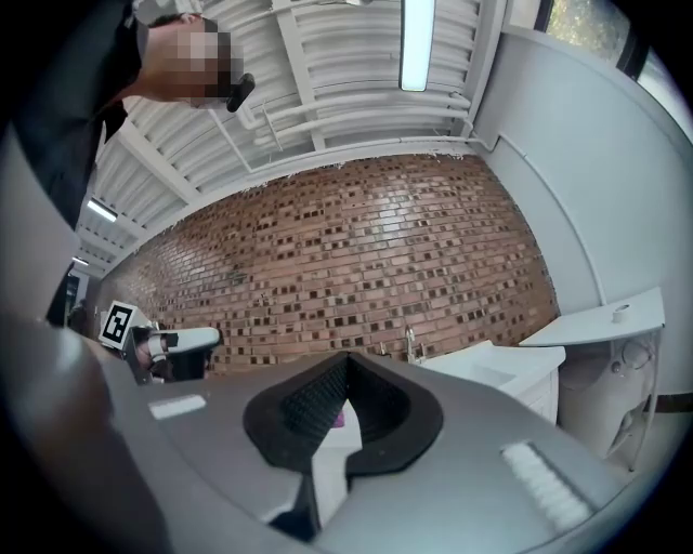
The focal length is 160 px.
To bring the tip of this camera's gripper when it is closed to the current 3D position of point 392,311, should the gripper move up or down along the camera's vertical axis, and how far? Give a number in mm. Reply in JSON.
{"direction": "down", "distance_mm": 160}

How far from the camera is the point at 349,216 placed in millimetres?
1119

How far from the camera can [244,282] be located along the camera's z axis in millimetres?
1036

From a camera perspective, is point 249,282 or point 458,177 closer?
point 249,282

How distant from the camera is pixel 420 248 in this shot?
0.991 metres

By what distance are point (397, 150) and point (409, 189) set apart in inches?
22.06

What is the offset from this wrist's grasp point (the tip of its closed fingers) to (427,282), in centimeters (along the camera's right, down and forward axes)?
(46.8, 0.5, 81.4)

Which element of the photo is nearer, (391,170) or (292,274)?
(292,274)

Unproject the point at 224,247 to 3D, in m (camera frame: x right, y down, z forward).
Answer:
(-1.039, -0.217, 1.160)

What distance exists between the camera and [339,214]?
1135 mm

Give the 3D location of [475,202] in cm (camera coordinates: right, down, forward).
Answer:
(101.3, -56.7, 106.4)

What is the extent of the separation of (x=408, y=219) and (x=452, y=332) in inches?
30.65

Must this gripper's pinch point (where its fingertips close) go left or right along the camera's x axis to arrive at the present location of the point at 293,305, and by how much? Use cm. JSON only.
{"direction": "left", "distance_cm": 33.2}

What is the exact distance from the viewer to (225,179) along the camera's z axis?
5.015ft

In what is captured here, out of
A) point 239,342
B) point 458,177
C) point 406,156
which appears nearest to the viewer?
point 239,342

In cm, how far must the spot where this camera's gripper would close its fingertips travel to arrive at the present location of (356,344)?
82.3

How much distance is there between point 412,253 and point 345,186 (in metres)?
0.748

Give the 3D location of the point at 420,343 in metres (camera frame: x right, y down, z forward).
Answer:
(0.381, 0.378, 0.800)

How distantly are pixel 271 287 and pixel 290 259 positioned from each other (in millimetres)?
226

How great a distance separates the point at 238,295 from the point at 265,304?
9.56 inches

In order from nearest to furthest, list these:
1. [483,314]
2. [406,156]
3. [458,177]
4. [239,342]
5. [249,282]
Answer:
[483,314]
[239,342]
[249,282]
[458,177]
[406,156]

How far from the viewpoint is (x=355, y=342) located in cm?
85.9

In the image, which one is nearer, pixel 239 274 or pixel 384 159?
pixel 239 274

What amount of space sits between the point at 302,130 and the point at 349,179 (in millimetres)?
615

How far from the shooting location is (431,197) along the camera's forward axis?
1.111 meters

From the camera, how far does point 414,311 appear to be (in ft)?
2.883

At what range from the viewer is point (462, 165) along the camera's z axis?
1.214 metres
